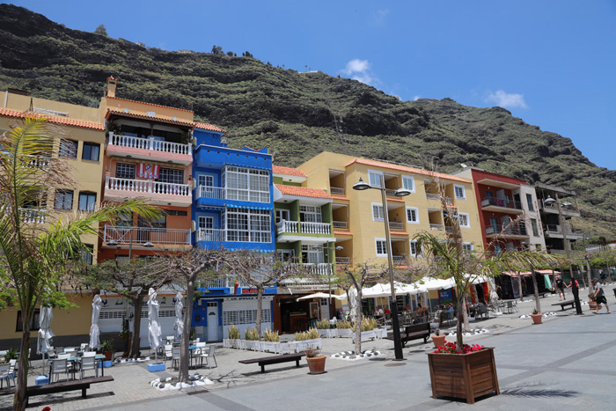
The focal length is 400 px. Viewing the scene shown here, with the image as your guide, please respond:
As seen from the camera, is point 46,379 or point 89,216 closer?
point 89,216

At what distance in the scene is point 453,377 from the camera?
8148mm

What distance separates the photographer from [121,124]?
27.8 m

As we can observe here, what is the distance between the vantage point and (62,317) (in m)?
23.2

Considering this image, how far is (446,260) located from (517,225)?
42043 millimetres

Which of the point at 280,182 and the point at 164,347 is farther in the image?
the point at 280,182

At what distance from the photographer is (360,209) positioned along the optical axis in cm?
3491

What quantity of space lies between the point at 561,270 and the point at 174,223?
4891cm

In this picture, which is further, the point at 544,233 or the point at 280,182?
the point at 544,233

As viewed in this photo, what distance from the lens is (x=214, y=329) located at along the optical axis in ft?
90.7

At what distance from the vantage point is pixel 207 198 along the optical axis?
28438mm

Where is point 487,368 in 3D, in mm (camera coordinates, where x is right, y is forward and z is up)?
(3708, 8273, -3354)

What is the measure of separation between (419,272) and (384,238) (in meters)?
9.14

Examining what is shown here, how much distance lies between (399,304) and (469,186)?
1648 cm

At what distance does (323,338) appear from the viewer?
966 inches

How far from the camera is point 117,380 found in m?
14.0

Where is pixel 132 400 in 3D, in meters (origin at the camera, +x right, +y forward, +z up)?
(-4.62, 10.56, -5.14)

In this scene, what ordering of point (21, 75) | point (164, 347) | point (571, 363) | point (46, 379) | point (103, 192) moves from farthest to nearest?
point (21, 75) → point (103, 192) → point (164, 347) → point (46, 379) → point (571, 363)

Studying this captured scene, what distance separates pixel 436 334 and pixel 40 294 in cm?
1379

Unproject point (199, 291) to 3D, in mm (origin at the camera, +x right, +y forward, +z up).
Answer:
(-6056, 22375, -4805)

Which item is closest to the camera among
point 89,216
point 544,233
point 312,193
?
point 89,216

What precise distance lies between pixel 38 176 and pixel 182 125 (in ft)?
74.4

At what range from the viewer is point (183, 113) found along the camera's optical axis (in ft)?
105
